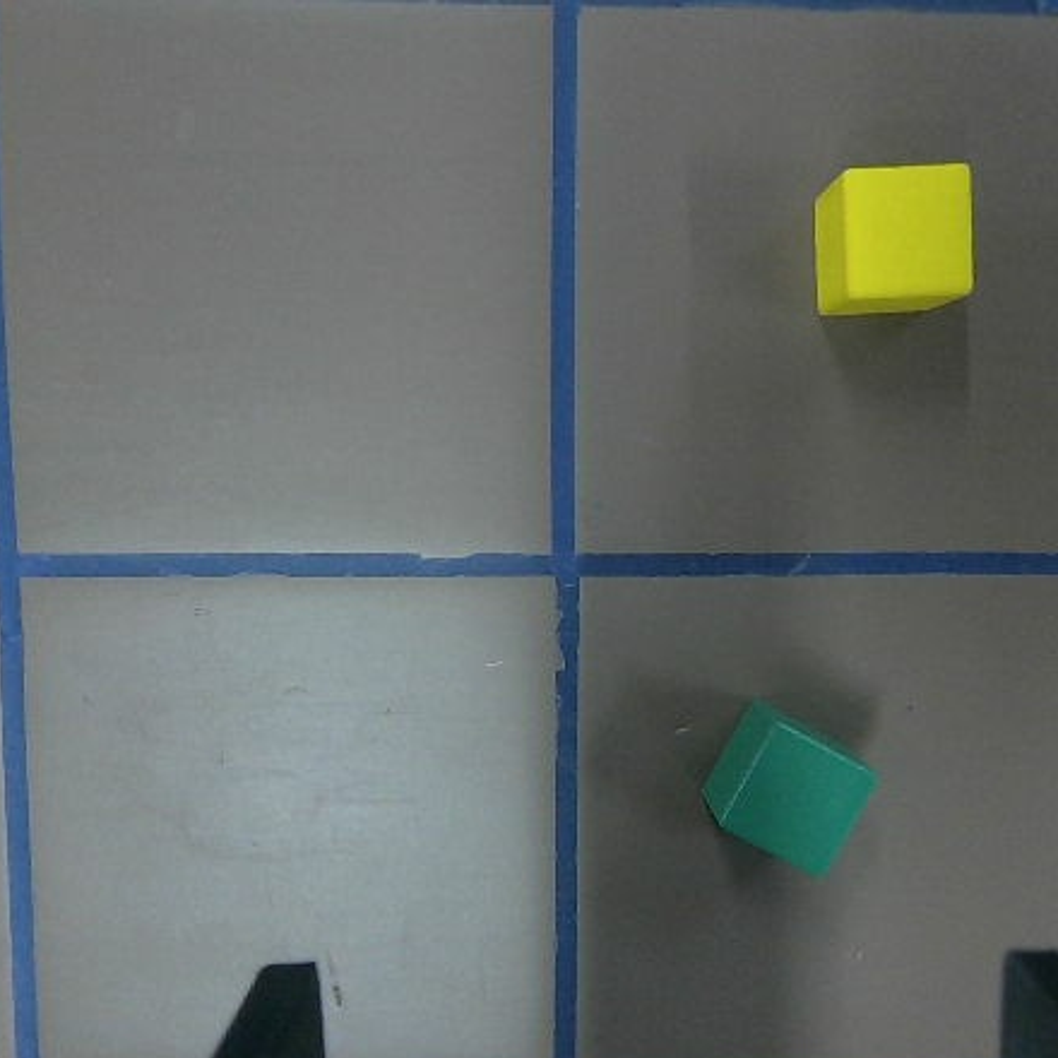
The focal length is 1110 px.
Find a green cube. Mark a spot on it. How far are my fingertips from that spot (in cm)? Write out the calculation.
Where the fingertips would meet: pixel (653, 981), depth ≈ 16.0 cm
Green cube: pixel (792, 787), depth ≈ 44.9 cm
Ahead = object depth − fingertip depth = 44.9 − 16.0 = 28.9 cm
Right of the fingertips ≈ 7.8 cm
Down from the fingertips ≈ 2.5 cm
Straight-line distance = √(ahead² + right² + down²) = √(28.9² + 7.8² + 2.5²) = 30.0 cm
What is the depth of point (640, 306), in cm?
47.7
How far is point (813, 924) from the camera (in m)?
0.508
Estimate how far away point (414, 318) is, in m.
0.474
